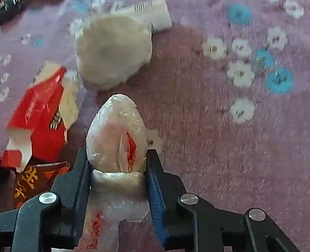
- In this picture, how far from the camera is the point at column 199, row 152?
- I'd say 5.7 inches.
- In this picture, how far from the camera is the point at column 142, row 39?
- I'd say 6.4 inches.
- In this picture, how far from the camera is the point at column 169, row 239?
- I'd say 2.8 inches.
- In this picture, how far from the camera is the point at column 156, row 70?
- I'd say 7.4 inches.
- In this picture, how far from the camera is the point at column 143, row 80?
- I'd say 7.3 inches.
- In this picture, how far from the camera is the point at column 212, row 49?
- I'd say 7.3 inches.
